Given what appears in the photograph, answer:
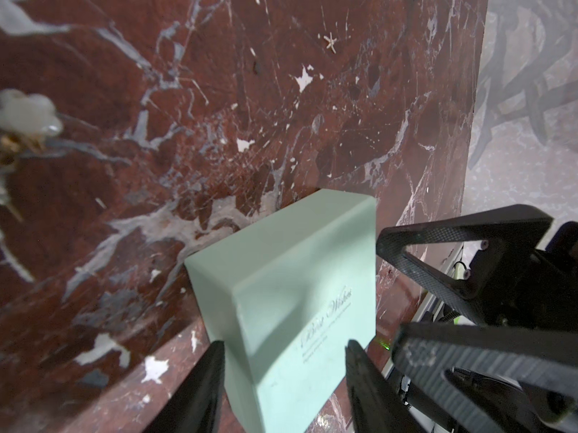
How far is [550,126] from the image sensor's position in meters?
0.39

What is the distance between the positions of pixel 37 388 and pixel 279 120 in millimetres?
127

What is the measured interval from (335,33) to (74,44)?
12.4cm

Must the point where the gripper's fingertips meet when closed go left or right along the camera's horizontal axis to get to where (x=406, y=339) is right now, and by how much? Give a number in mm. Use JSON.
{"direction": "right", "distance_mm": 39}

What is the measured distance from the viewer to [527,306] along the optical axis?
13.4cm

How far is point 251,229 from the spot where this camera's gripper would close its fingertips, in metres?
0.05

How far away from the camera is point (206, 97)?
9.3cm

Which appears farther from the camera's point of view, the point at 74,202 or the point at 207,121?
the point at 207,121

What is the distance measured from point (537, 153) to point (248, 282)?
55.4cm

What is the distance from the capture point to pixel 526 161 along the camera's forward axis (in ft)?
1.39

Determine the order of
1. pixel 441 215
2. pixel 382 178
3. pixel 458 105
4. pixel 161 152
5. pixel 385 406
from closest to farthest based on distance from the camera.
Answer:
pixel 385 406
pixel 161 152
pixel 382 178
pixel 458 105
pixel 441 215

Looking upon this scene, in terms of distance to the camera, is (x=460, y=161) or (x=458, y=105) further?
(x=460, y=161)

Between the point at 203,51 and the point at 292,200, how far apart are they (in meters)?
0.08

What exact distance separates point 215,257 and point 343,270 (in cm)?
5.9

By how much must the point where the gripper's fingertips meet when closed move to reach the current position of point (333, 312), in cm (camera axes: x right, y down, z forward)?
(2.3, -0.8, 2.1)

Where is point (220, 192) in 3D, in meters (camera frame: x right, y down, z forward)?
(-0.030, -0.010, 0.104)

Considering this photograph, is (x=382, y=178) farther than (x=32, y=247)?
Yes

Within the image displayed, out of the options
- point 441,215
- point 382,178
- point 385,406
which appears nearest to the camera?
point 385,406

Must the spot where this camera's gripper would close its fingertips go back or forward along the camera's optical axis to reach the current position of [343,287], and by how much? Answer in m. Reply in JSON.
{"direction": "forward", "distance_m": 0.024}

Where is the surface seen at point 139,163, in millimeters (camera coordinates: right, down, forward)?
(-51, -17, 81)

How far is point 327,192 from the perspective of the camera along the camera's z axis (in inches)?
5.62

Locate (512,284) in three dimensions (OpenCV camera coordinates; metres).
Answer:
(0.122, 0.035, 0.135)

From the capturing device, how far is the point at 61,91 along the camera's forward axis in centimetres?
6.5

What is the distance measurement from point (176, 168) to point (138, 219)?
21mm

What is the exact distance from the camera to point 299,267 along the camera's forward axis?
93mm

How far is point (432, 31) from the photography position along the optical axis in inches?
9.10

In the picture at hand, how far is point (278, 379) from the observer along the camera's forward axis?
95 millimetres
